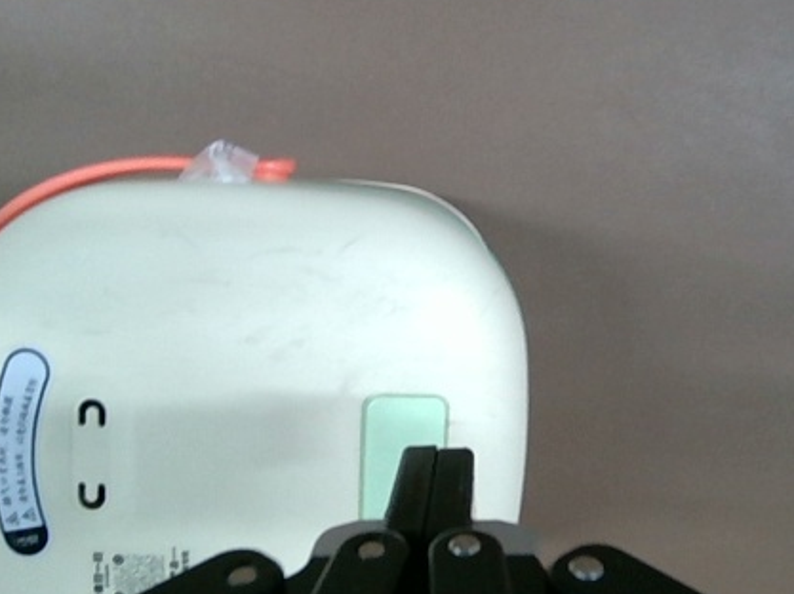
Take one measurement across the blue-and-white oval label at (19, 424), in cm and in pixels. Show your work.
Physical size ≈ 6.4 cm
Edge pixels: (18, 553), (20, 349)
Apparent size = √((20 − 18)² + (553 − 349)²) = 204 px
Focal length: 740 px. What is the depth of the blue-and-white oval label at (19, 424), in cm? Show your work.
Depth = focal length × physical size ÷ apparent size = 740 × 6.4 ÷ 204 = 23.2 cm
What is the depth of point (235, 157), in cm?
23.7
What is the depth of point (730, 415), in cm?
41.5
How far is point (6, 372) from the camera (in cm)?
21.8
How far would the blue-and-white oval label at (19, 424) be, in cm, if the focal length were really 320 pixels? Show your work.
Depth = focal length × physical size ÷ apparent size = 320 × 6.4 ÷ 204 = 10.0 cm
